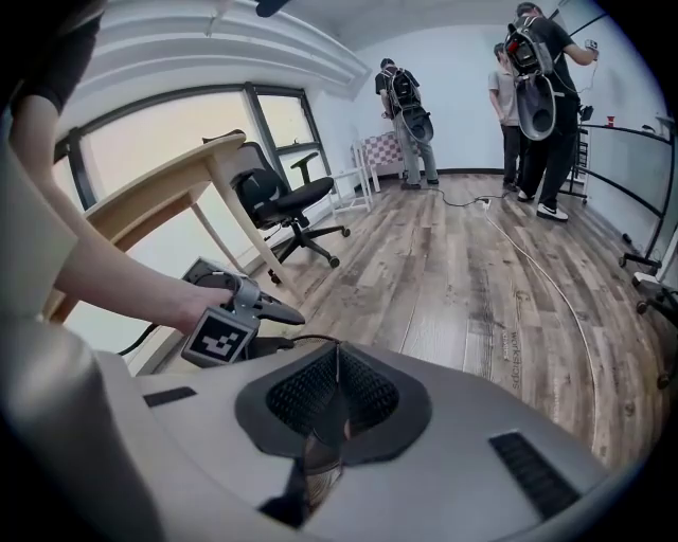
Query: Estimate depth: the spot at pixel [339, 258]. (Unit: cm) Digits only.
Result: 100.8
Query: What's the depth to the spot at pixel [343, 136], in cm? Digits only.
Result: 207.7
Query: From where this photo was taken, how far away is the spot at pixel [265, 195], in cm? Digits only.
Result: 106.2
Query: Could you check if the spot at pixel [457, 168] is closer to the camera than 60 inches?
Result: no
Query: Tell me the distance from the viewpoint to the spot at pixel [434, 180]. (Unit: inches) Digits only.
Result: 71.9
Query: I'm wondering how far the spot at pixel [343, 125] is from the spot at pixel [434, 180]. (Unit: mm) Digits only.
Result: 1635
